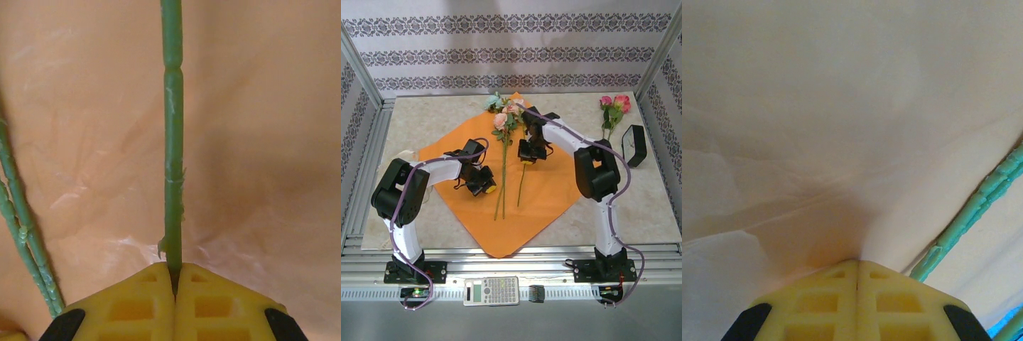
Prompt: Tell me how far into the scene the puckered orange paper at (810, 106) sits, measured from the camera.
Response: approximately 5.6cm

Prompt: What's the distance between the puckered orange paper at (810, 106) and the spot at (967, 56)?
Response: approximately 4.0cm

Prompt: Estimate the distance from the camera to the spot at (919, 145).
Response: approximately 7.8cm

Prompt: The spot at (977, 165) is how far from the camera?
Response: approximately 9.5cm

